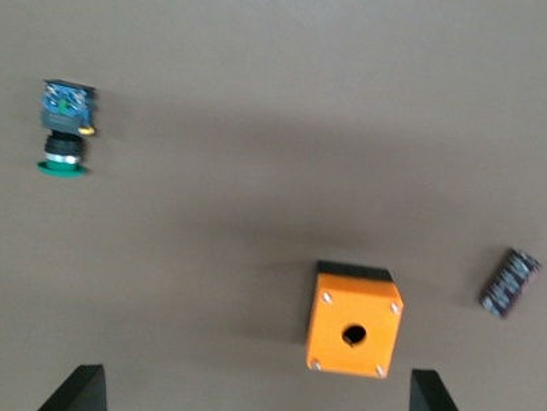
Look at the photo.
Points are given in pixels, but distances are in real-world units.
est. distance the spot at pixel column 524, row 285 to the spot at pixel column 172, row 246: 12.9 in
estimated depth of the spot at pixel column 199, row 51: 17.2 in
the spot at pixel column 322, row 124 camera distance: 17.8 in
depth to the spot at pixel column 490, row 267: 19.3 in
